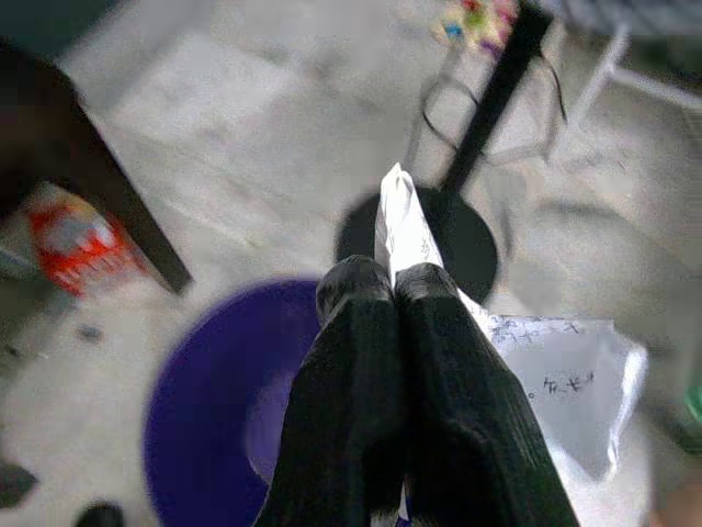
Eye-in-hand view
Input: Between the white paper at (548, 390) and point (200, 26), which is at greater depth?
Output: Point (200, 26).
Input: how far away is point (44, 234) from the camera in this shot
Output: 25.0 in.
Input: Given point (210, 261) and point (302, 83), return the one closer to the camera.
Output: Point (210, 261).
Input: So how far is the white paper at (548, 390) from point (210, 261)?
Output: 27.8 in.
